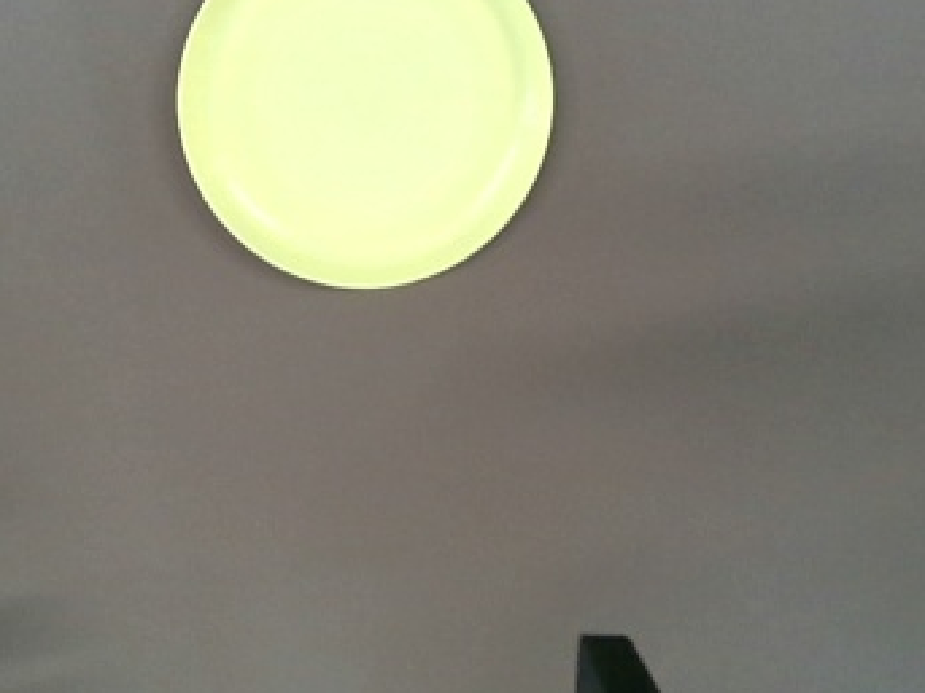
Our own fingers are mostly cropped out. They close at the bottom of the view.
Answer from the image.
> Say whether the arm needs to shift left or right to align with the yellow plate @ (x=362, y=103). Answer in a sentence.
Relative to my fingers, the yellow plate is on my right.
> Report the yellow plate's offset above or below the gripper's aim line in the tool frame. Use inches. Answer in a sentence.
To bring the jaws onto the yellow plate vertically in the wrist view, the gripper should travel 4.2 inches up.
